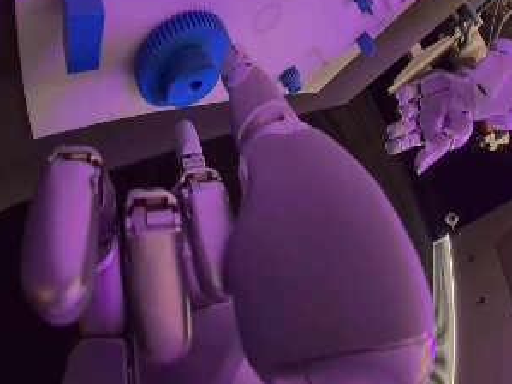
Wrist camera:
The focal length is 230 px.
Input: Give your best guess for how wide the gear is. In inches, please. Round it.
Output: 2
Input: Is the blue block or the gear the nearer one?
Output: blue block
